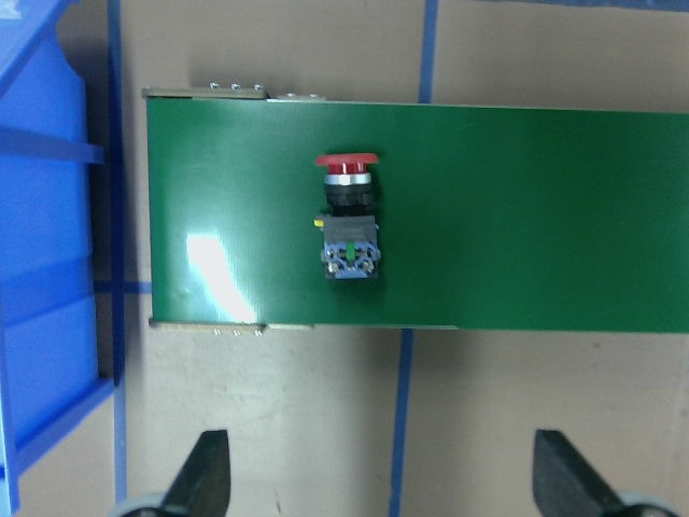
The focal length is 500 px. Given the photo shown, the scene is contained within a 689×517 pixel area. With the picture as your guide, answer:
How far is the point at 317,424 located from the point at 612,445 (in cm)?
25.7

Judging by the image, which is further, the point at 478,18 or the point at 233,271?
the point at 478,18

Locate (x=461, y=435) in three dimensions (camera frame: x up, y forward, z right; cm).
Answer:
(-15.1, 43.1, 9.8)

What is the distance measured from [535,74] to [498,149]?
102 millimetres

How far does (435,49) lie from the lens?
0.383 metres

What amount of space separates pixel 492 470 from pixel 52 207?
405 mm

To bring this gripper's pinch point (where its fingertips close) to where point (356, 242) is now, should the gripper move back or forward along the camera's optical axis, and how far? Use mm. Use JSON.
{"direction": "forward", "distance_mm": 164}

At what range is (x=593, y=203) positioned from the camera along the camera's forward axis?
33.6cm

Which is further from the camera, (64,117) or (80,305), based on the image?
(80,305)

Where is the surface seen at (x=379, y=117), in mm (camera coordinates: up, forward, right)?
(93, 325, 21)

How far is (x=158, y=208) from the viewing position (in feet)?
1.091

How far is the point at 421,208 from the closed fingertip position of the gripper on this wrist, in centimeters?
20.1

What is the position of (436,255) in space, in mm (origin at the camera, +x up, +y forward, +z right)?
(3, 339, 61)

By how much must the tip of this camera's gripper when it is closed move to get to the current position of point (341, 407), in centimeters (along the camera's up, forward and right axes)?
(-6.8, 26.6, -1.7)

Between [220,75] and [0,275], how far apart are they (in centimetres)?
20.7

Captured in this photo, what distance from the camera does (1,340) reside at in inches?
10.96

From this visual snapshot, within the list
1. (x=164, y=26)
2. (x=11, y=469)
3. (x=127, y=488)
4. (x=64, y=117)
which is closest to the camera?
(x=11, y=469)

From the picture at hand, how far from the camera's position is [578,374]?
42.4cm

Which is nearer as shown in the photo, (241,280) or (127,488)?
(241,280)

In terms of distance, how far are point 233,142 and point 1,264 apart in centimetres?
15.2

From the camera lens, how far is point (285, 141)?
1.072 ft

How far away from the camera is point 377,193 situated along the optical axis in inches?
13.09

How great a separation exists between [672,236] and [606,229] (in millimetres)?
46

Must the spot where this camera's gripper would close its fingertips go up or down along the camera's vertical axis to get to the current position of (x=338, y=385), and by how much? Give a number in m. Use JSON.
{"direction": "down", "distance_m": 0.048}

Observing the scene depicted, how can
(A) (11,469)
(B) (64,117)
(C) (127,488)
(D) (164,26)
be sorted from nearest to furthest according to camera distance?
(A) (11,469) → (B) (64,117) → (D) (164,26) → (C) (127,488)

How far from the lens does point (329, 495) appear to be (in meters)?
0.438

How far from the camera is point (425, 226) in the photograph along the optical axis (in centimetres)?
33.6
